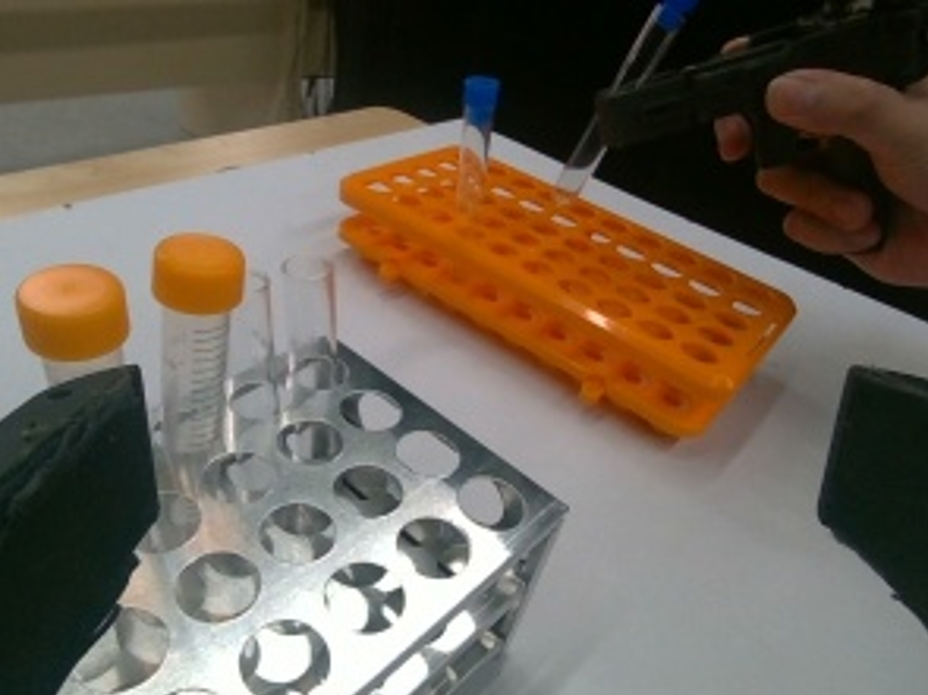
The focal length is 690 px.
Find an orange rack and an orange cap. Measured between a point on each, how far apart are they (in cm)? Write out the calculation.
Orange rack: at (649, 322), depth ~ 33.0 cm
Orange cap: at (70, 294), depth ~ 13.7 cm
Gap across the image ~ 18.3 cm
Depth gap = 33.0 - 13.7 = 19.3 cm
Total distance = sqrt(gap across the image**2 + depth gap**2) = sqrt(18.3**2 + 19.3**2) = 26.6 cm
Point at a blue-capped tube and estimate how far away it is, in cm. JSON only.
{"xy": [482, 86], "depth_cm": 32.3}
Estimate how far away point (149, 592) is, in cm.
14.8
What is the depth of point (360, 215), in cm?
41.8
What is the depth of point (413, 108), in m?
1.518
